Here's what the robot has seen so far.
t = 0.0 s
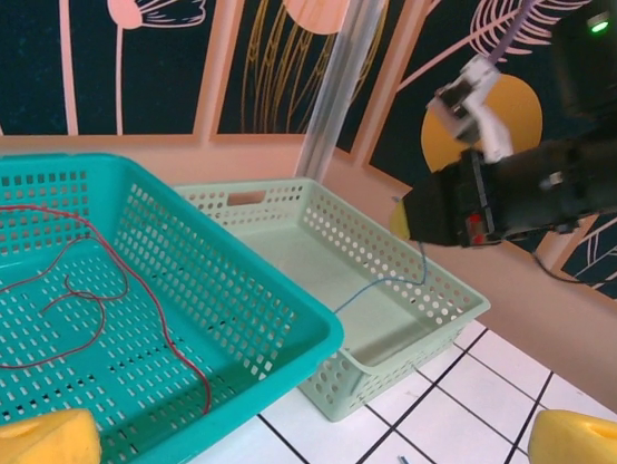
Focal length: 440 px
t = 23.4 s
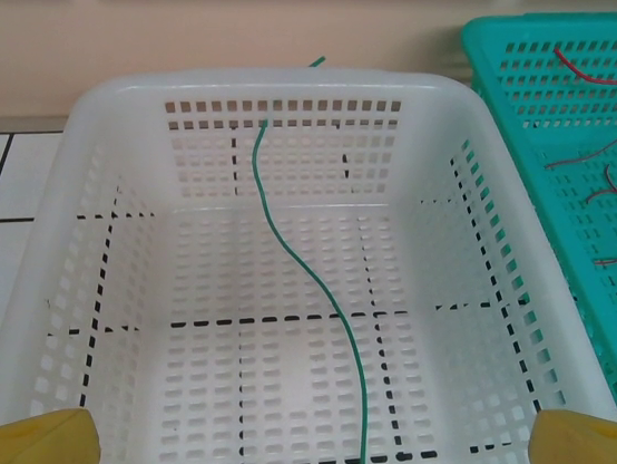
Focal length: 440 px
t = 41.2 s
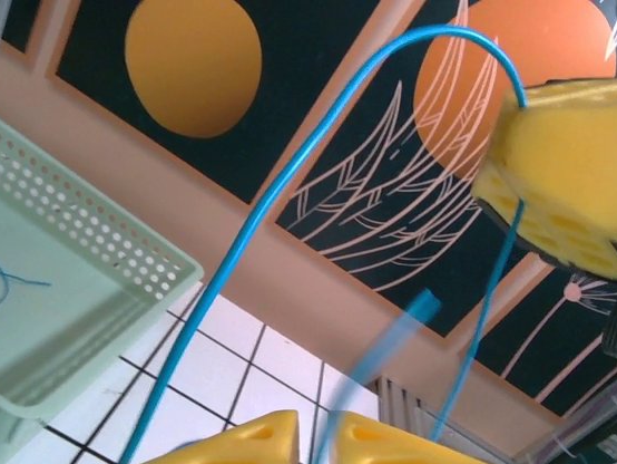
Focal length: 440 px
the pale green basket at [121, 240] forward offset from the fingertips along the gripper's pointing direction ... 37.7 centimetres.
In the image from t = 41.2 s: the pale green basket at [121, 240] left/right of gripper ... Left.
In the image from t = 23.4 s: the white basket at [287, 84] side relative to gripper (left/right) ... Left.
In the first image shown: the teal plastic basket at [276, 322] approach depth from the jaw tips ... 25.9 centimetres.
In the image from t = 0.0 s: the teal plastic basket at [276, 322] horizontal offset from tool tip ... Left 3.0 centimetres.
